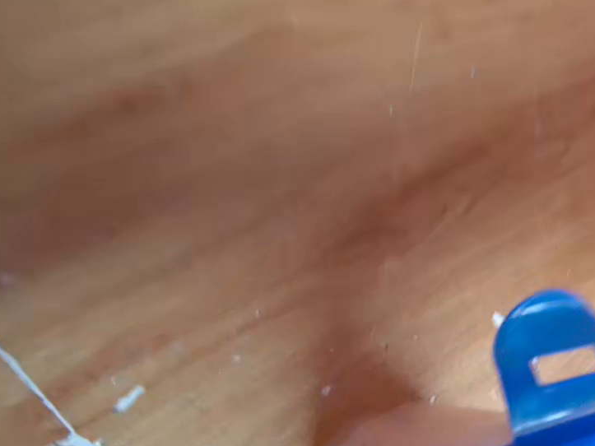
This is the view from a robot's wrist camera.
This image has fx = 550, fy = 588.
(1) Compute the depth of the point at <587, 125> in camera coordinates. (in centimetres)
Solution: ~28.0 cm
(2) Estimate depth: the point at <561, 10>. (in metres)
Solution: ~0.291 m
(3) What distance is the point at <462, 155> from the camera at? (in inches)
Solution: ~10.4 in
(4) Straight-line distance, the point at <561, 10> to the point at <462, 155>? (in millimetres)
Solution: ~106 mm
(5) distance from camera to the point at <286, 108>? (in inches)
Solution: ~10.0 in
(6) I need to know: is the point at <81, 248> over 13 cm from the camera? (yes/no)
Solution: Yes
